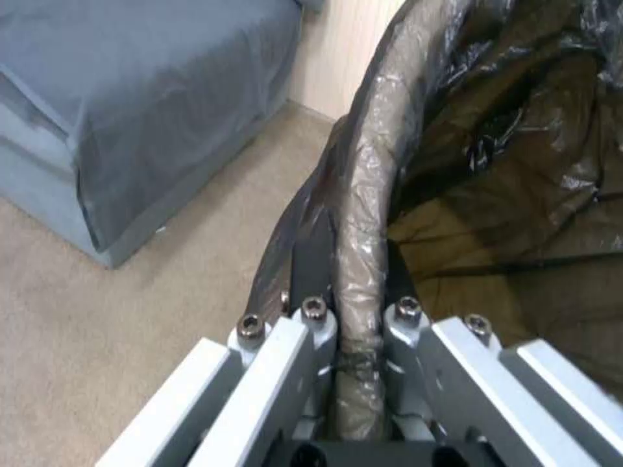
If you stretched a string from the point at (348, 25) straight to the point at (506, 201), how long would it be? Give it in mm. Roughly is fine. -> 901
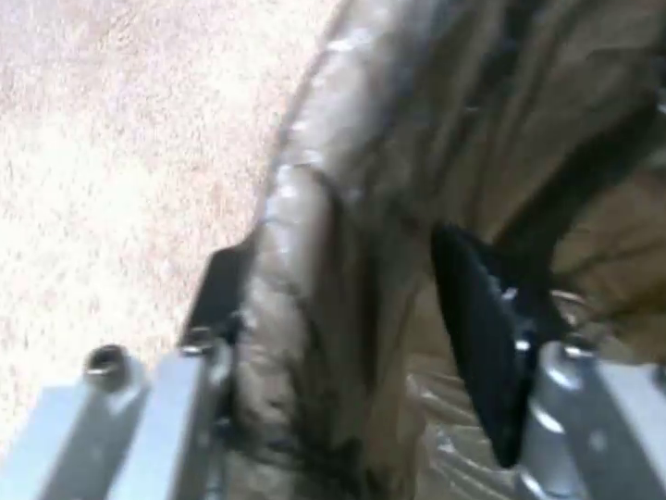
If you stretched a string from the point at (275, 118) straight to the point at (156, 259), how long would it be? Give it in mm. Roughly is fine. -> 131
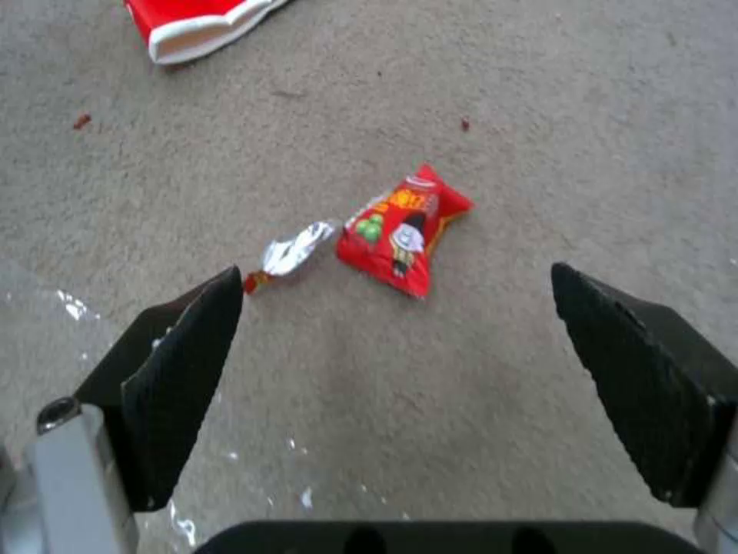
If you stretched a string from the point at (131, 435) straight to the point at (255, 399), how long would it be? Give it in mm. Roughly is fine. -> 93
